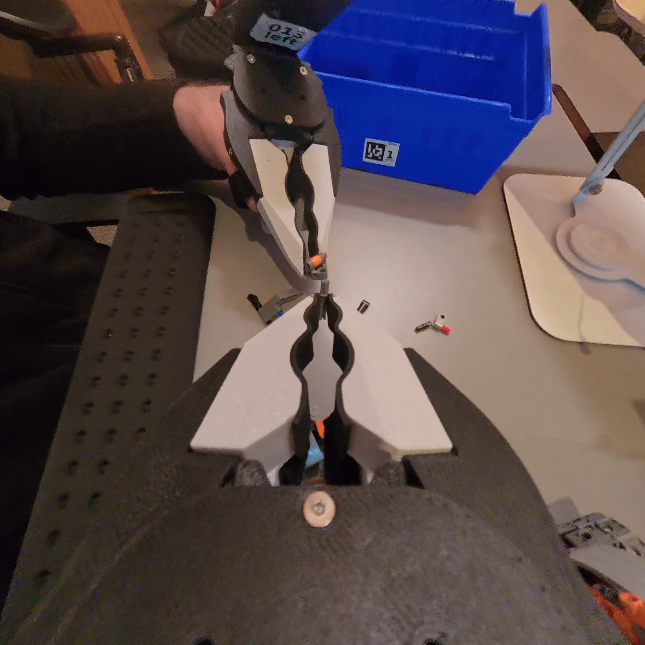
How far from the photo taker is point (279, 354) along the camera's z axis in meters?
0.09

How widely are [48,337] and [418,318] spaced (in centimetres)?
34.1

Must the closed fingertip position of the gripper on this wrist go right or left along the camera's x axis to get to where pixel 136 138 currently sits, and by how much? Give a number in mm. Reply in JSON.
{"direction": "left", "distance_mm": 184}

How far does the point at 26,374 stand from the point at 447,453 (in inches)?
12.41

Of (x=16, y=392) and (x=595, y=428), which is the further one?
(x=595, y=428)

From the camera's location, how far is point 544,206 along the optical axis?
1.078ft

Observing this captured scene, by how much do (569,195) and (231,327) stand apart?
43.4cm

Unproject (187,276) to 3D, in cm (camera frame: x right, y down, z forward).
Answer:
(-13.6, -4.6, 27.4)

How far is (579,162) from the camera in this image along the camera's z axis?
362 mm

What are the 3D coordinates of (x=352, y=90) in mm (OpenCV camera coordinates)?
(30, -229, 267)

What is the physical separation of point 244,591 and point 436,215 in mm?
366

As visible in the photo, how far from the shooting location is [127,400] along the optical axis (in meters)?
0.22

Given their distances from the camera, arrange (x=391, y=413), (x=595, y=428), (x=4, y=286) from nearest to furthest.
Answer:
(x=391, y=413) < (x=4, y=286) < (x=595, y=428)

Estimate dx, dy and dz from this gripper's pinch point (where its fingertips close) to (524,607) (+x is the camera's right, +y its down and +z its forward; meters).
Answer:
(0.029, 0.056, -0.113)

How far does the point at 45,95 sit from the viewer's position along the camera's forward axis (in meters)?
0.26

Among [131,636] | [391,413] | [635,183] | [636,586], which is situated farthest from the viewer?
[635,183]

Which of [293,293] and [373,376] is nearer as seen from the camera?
[373,376]

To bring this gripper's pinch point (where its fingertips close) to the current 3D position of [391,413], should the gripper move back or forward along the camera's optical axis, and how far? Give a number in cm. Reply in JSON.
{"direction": "back", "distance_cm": 8.0}

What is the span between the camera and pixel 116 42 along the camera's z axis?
0.37m

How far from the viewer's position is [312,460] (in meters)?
0.21

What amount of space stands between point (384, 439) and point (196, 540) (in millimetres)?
42

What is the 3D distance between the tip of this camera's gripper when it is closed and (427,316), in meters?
0.16

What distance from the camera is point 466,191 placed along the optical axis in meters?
0.34

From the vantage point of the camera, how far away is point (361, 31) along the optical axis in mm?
377

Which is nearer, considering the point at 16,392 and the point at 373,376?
the point at 373,376

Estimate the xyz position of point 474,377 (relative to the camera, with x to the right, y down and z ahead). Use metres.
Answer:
(0.142, 0.051, 0.253)

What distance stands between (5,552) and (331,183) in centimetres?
40.4
